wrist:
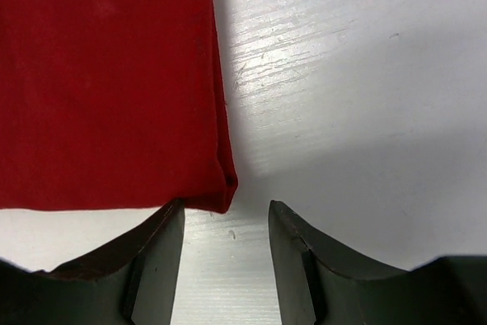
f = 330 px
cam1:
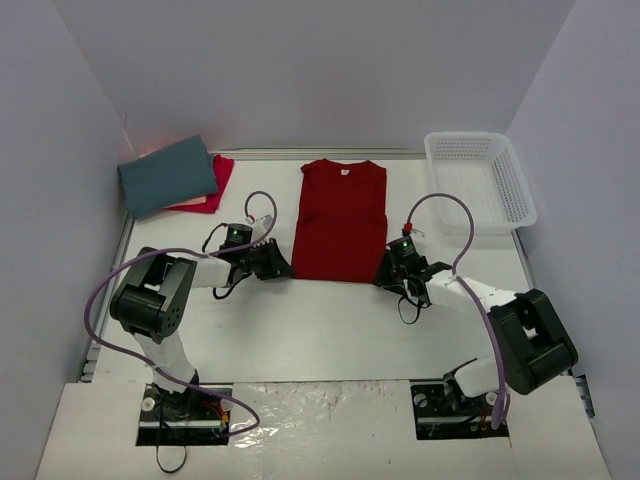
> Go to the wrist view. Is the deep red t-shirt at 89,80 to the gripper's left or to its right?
left
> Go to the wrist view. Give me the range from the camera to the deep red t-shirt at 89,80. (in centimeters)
15.8 centimetres
